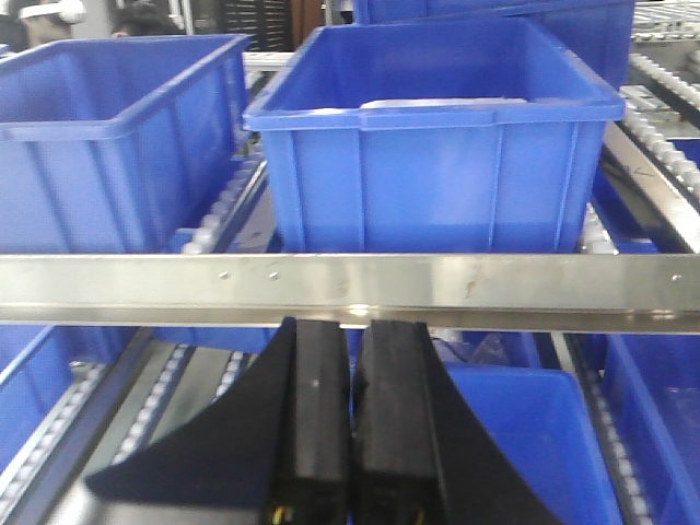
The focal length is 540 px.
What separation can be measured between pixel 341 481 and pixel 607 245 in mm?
527

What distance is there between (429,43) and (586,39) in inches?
10.55

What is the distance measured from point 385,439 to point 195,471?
1.20 inches

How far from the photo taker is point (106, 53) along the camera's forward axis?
91.6 cm

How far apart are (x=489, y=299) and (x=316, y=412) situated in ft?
1.535

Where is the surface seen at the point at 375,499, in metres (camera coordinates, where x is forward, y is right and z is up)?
(0.081, 0.006, -0.039)

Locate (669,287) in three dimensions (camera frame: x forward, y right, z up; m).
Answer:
(0.528, 0.323, -0.047)

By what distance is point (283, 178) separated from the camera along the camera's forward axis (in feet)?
1.928

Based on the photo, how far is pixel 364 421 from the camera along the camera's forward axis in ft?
0.296

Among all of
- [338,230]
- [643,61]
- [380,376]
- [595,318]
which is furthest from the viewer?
[643,61]

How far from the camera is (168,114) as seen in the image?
65.1cm

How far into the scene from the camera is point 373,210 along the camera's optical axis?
59.0cm

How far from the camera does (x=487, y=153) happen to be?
21.12 inches

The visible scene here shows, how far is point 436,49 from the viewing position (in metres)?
0.937

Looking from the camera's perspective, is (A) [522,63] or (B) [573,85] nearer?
(B) [573,85]

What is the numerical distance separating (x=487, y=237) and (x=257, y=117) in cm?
27.6

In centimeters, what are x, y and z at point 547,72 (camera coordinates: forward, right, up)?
(72.0, 27.8, 21.9)

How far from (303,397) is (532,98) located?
2.642 feet

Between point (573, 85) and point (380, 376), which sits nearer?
point (380, 376)

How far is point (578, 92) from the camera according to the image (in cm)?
57.2

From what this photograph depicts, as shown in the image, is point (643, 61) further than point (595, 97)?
Yes

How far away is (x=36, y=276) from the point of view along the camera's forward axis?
24.24 inches

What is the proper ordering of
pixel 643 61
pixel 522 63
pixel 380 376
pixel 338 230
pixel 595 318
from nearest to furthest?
pixel 380 376 → pixel 595 318 → pixel 338 230 → pixel 522 63 → pixel 643 61
